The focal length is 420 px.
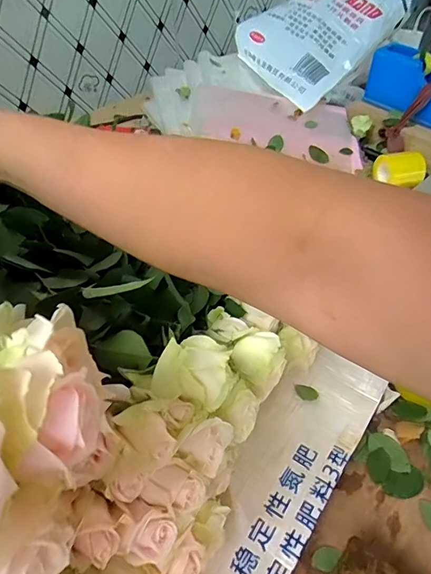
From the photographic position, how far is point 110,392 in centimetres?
28.3

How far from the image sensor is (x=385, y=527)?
0.385 metres

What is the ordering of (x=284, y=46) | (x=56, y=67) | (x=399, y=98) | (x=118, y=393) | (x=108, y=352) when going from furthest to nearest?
(x=56, y=67) → (x=284, y=46) → (x=399, y=98) → (x=108, y=352) → (x=118, y=393)

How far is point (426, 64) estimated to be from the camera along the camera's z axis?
708mm

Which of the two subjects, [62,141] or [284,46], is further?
[284,46]

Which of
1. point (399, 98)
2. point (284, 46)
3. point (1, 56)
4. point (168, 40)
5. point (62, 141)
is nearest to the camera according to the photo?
point (62, 141)

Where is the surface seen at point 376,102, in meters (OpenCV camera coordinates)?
(0.320, -0.366, 0.820)

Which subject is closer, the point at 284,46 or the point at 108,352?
the point at 108,352

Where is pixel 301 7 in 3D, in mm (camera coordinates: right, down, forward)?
(178, -580, 849)

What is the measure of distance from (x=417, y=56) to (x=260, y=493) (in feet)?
2.389

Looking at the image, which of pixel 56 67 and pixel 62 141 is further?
pixel 56 67

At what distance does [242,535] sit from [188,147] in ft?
1.047

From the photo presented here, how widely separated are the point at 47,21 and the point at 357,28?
2.309ft

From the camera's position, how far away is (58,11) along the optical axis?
0.975 m

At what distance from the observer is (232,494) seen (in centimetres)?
38.5

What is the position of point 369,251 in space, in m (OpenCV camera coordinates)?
(0.066, -0.015, 0.180)

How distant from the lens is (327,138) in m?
0.768

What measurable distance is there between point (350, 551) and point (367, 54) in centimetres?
82.9

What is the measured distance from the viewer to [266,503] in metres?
0.378

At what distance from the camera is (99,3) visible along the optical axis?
101.9 centimetres

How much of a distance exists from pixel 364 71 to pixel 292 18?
0.189 m

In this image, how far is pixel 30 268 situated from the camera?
16.48 inches

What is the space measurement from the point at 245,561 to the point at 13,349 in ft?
0.952
